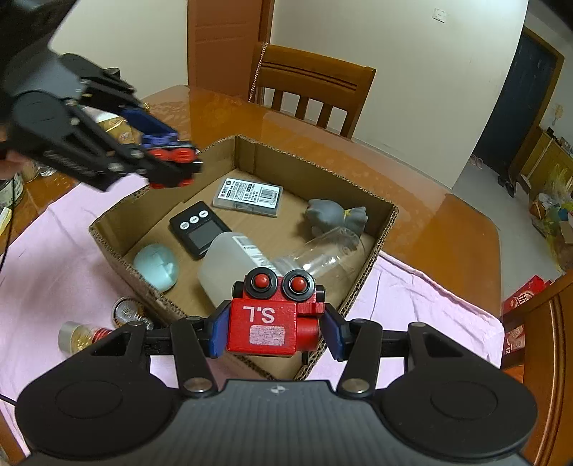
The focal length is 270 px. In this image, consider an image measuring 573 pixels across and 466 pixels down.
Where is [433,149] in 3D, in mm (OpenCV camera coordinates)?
(1157, -719, 1653)

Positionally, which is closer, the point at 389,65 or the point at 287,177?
the point at 287,177

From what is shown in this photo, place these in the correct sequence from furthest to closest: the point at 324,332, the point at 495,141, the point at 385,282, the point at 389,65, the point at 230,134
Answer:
1. the point at 495,141
2. the point at 389,65
3. the point at 230,134
4. the point at 385,282
5. the point at 324,332

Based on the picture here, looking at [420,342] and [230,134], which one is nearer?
[420,342]

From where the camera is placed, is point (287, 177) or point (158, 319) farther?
point (287, 177)

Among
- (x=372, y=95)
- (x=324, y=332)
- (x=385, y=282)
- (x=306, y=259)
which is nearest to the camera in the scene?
(x=324, y=332)

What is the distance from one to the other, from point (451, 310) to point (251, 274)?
30.0 cm

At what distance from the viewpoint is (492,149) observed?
7.915 ft

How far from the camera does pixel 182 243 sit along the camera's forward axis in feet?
0.993

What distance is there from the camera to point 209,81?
5.122 feet

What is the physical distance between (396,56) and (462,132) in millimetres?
699

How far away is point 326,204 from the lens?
310mm

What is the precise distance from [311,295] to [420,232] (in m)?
0.333

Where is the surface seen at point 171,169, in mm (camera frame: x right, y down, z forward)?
(-76, -54, 173)

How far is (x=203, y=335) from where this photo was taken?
0.098 metres

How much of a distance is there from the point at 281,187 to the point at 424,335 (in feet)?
1.029

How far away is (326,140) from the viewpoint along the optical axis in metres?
0.522

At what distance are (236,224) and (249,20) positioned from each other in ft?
6.545

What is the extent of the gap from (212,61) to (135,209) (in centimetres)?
172.3

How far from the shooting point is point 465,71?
111.9 cm

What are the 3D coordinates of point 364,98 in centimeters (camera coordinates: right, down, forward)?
(24.8, -43.0, 66.2)

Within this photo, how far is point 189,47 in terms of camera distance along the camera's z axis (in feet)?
3.891

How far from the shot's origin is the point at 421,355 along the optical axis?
69 mm
